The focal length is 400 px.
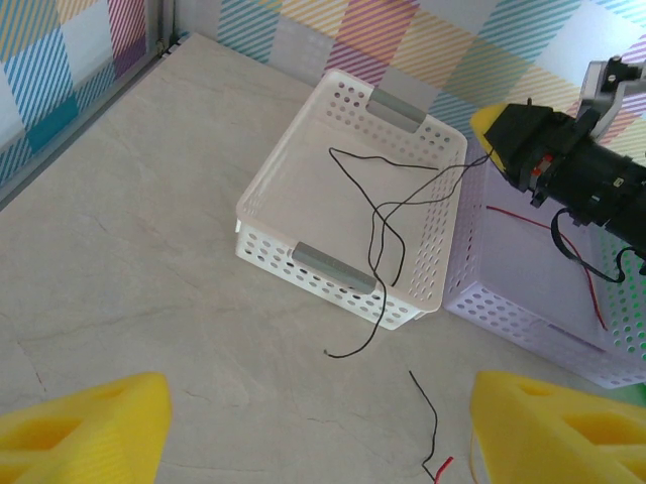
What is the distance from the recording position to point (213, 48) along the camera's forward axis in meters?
0.605

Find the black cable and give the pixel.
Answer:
[375,210]

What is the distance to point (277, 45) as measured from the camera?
0.607 metres

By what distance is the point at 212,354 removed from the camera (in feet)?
1.183

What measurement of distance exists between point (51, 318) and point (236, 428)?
0.183 metres

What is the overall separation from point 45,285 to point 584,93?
0.501 metres

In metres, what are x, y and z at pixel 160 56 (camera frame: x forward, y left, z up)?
(0.610, 0.243, 0.290)

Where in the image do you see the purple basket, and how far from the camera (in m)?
(525, 313), 0.410 m

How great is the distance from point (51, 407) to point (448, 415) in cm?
40.1

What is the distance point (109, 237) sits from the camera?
389 mm

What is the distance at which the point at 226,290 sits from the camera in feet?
1.305

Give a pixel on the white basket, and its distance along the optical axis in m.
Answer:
(273, 252), 0.383 m

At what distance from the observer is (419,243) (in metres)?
0.505

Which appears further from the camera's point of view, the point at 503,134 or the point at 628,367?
the point at 628,367

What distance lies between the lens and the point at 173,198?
437 millimetres

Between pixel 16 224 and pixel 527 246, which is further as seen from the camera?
pixel 527 246

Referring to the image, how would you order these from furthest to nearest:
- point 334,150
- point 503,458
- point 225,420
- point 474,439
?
point 334,150 > point 474,439 > point 225,420 > point 503,458

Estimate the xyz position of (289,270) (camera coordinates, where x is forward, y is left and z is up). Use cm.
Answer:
(40.2, 2.8, -2.8)

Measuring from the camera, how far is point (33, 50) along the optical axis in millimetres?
402

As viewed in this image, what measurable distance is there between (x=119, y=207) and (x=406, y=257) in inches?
12.98
